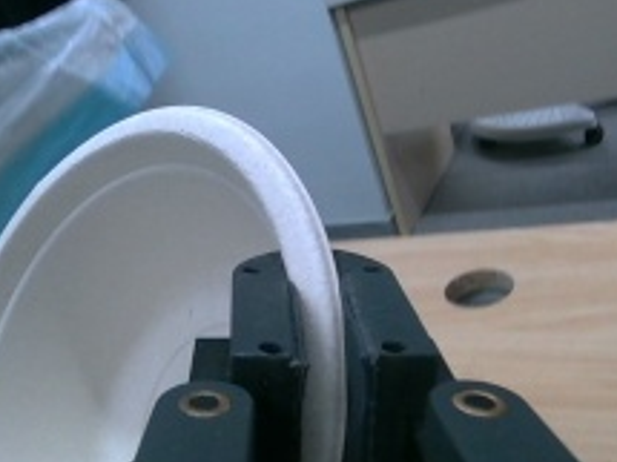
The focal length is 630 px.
distance from camera to the point at (434, 7) in centimetres? -> 148
How far into the scene is the point at (276, 116), counting from the camera in centimetres? -> 177
what is distance of the point at (265, 116) to the camera
Report lengths in centimetres. -> 179
Find the distance between the point at (506, 10) and the camera. Report lengths in centimetres. -> 143
The point at (374, 153) is how far from the camera in centimetres? -> 174
